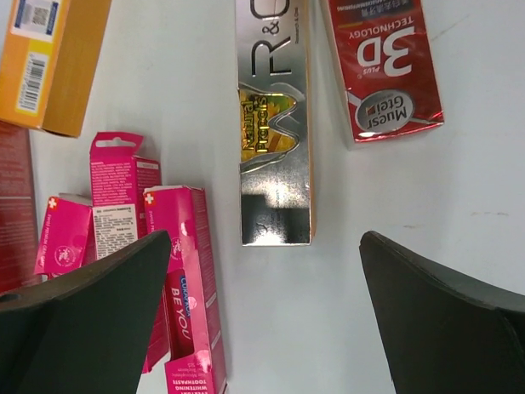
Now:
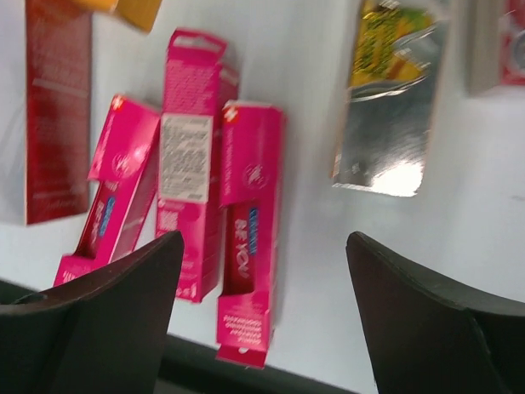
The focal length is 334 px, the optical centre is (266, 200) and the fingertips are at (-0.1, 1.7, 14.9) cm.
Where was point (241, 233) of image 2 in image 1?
[177, 300]
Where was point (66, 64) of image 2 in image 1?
[6, 176]
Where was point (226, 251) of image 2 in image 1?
[169, 318]
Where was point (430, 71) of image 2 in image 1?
[300, 140]
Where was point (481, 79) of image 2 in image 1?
[348, 138]
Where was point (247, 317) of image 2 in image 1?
[193, 377]
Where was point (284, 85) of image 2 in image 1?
[197, 164]
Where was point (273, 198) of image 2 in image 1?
[198, 265]
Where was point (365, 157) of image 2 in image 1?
[263, 217]
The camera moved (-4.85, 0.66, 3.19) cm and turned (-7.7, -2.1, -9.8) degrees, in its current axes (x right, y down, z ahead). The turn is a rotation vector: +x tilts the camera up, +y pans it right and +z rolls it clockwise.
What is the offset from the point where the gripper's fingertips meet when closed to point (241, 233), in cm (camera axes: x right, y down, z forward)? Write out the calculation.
Same point in image 1: (177, 300)
Lens distortion: small
With the camera's turn undone = (177, 300) rotated by (7.7, 2.1, 9.8) degrees = (181, 237)
Parallax in x = 181 - 241 = -60 px
Pixels from centre = 181 - 266 = -85 px
Depth = (focal length * move right - pixels from centre * move ahead) / parallax = (334 * (-4.85) - (-85) * 3.19) / (-60) = (-1619.9 - (-271.15)) / (-60) = -1348.75 / (-60) = 22.5 cm
Right of the camera = (x - centre x) * depth / focal length = (241 - 266) * 22.5 / 334 = -1.7 cm
Down from the camera = (y - centre y) * depth / focal length = (233 - 200) * 22.5 / 334 = 2.2 cm
From the fingertips = (right, down, depth) - fingertips = (-1.7, 2.2, 22.5) - (-0.1, 1.7, 14.9) = (-1.6, 0.5, 7.6) cm
Between the fingers? no
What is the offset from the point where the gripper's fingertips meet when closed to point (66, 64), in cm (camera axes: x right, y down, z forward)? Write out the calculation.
Same point in image 1: (6, 176)
Lens distortion: small
With the camera's turn undone = (6, 176) rotated by (7.7, 2.1, 9.8) degrees = (30, 88)
Parallax in x = 30 - 66 = -36 px
Pixels from centre = 30 - 266 = -236 px
Depth = (focal length * move right - pixels from centre * move ahead) / parallax = (334 * (-4.85) - (-236) * 3.19) / (-36) = (-1619.9 - (-752.84)) / (-36) = -867.06 / (-36) = 24.1 cm
Right of the camera ~ -14.7 cm
Down from the camera ~ -10.0 cm
From the fingertips = (right, down, depth) - fingertips = (-14.7, -10.0, 24.1) - (-0.1, 1.7, 14.9) = (-14.6, -11.7, 9.2) cm
Between the fingers? no
